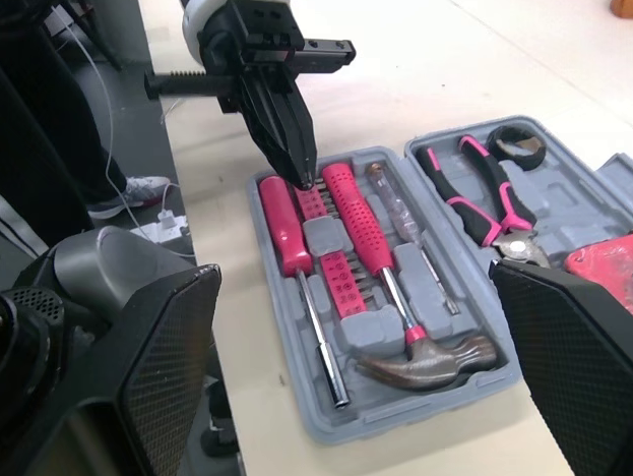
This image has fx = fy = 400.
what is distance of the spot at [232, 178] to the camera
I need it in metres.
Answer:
0.335
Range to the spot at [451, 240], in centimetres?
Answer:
26.2
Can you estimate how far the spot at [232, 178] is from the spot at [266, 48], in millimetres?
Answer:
139
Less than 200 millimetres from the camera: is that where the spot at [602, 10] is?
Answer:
no
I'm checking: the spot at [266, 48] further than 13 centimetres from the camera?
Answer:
yes
